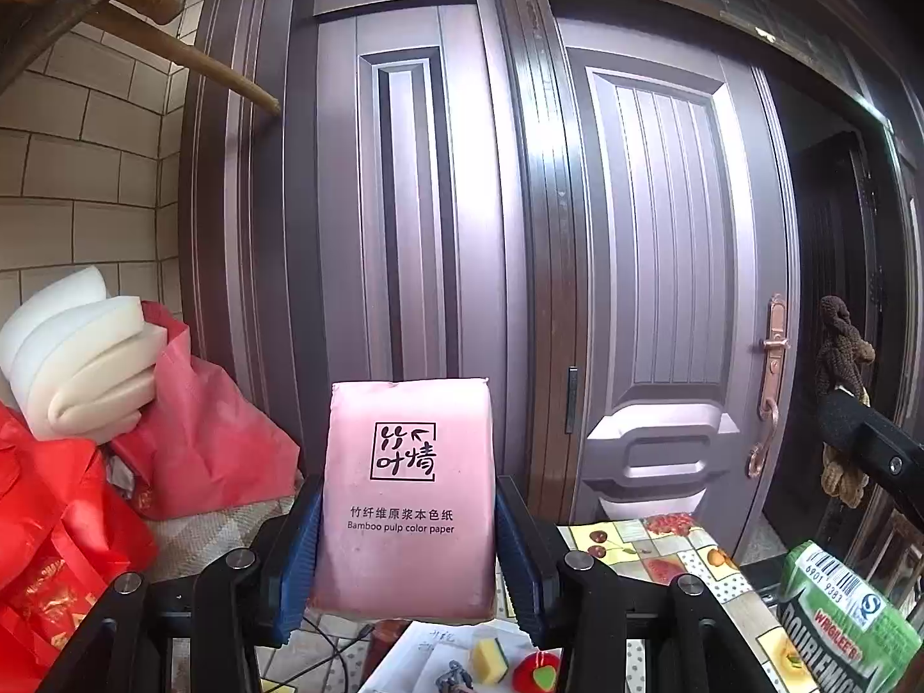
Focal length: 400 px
(1) The red plush apple is the target. Does the pink tissue pack need to go farther from the camera or closer to it to reach it? Answer with one word.
Solution: farther
(2) The pink tissue pack is staying where it is; to get the yellow sponge there, must it go farther from the camera or closer to it?
Solution: closer
(3) Is the pink tissue pack narrow enough to grasp if the fingers open to 3 centimetres? Yes or no?
Solution: no
(4) In the picture, does the path from the red plush apple to the pink tissue pack go down or up?
Solution: up
